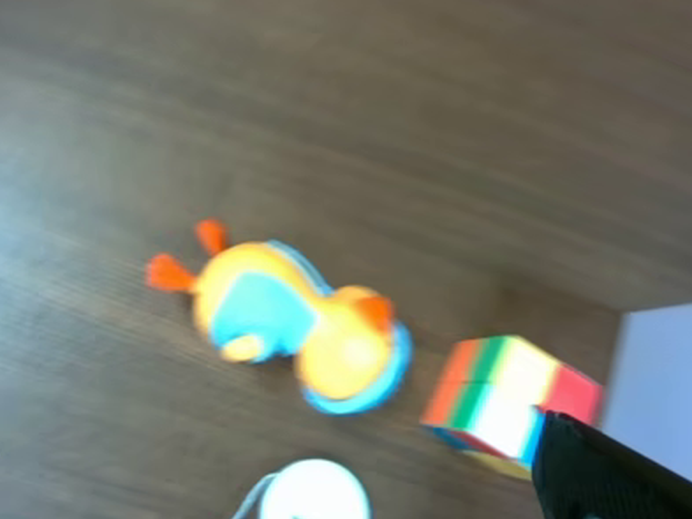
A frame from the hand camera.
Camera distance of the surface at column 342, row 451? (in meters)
Approximately 0.289 m.
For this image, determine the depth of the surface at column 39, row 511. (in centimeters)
Estimated at 24.2 cm.
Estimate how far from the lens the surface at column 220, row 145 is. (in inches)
Looks like 12.0 in.
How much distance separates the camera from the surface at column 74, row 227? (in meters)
Close to 0.273 m.
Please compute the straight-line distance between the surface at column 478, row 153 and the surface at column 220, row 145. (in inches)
Straight line: 6.0 in.
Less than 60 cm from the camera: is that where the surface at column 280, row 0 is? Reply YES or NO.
YES.
